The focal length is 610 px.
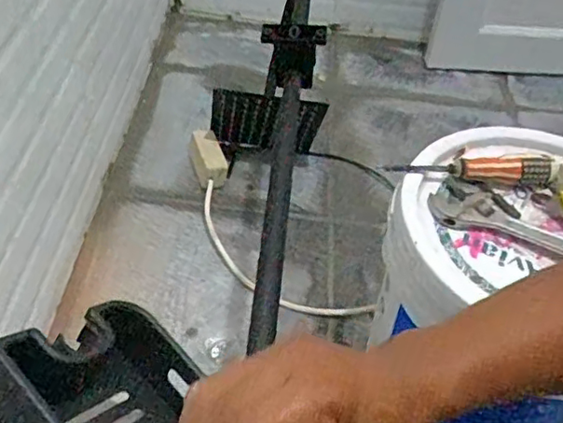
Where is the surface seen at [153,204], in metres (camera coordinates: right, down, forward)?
(-0.216, -0.011, 1.020)

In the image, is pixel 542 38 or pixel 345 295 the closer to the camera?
pixel 345 295

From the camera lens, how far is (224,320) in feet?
2.89

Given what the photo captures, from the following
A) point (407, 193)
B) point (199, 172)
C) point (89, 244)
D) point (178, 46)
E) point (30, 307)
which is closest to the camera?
point (407, 193)

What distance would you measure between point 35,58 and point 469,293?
21.58 inches

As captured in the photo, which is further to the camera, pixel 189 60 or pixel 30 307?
pixel 189 60

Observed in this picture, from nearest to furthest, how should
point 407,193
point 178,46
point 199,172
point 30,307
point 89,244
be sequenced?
point 407,193
point 30,307
point 89,244
point 199,172
point 178,46

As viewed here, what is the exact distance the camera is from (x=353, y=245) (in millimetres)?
1027

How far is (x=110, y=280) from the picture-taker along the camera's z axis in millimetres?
907

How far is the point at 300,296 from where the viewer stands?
96.7cm

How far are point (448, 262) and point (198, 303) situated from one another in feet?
1.43

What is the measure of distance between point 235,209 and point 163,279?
0.19 meters

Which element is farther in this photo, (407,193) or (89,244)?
(89,244)

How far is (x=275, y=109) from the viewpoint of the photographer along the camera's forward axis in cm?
100.5

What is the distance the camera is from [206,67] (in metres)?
1.29

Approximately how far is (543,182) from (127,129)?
2.416 ft

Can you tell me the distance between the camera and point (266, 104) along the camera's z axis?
99.7 cm

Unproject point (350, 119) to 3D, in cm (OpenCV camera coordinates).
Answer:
(13.7, -18.2, 119.8)

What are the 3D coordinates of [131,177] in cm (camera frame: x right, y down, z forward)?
(-25.9, -5.8, 104.5)

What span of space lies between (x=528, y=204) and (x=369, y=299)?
0.38m

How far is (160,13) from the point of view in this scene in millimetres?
1285

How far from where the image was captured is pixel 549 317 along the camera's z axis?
356mm

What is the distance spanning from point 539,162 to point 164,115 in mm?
703
